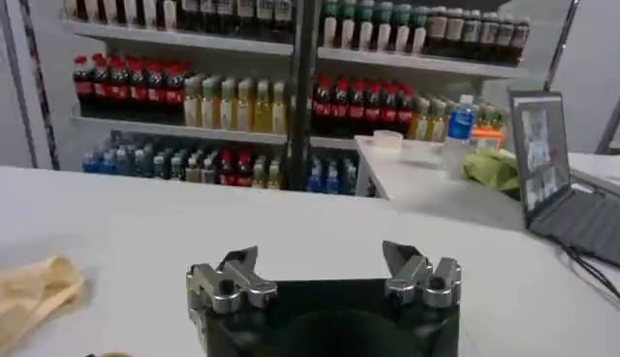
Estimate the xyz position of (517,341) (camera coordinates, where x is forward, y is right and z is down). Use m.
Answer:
(0.333, 0.214, 0.164)

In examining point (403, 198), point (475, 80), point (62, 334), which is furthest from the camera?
point (475, 80)

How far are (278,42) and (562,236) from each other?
1.154 metres

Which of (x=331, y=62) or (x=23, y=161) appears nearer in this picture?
(x=331, y=62)

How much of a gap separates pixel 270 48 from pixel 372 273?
110.8 cm

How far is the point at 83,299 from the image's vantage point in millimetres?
327

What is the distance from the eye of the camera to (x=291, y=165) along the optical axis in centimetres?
131.5

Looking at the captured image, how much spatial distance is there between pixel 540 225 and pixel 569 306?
222 mm

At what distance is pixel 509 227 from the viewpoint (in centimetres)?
59.0

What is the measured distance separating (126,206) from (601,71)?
2560 millimetres

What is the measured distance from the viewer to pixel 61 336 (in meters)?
0.285

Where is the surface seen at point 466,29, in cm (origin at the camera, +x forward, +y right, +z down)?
(129.7, 62.2, -63.1)

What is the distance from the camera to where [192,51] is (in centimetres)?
153.7

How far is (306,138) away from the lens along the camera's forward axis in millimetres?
1287

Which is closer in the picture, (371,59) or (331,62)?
(371,59)

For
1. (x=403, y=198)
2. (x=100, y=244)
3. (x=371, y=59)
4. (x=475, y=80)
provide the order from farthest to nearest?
1. (x=475, y=80)
2. (x=371, y=59)
3. (x=403, y=198)
4. (x=100, y=244)

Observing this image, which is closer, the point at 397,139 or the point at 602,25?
the point at 397,139

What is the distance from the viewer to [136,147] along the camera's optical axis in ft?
4.759

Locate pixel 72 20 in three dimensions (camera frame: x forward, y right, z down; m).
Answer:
(1.223, -0.932, -0.630)

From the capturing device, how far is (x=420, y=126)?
138.9cm

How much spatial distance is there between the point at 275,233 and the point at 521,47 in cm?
140.2

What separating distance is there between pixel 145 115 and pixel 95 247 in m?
1.099

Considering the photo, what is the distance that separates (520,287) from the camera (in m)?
0.422
